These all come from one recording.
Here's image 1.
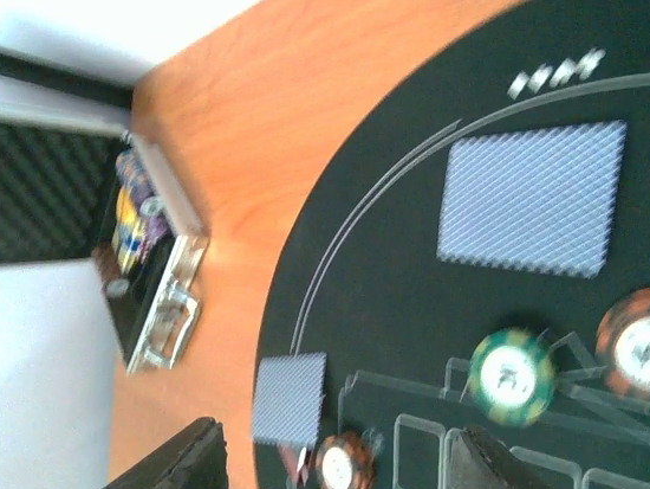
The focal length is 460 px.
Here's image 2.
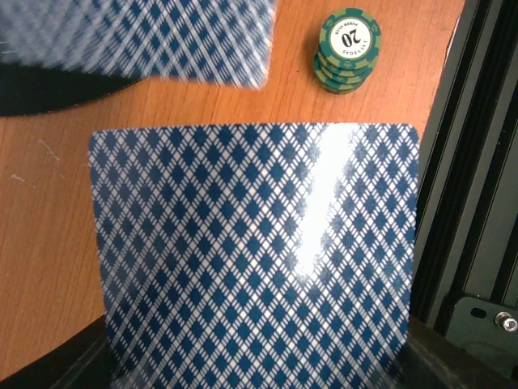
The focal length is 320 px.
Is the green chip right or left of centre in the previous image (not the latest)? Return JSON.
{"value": "right"}
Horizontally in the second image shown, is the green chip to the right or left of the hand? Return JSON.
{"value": "right"}
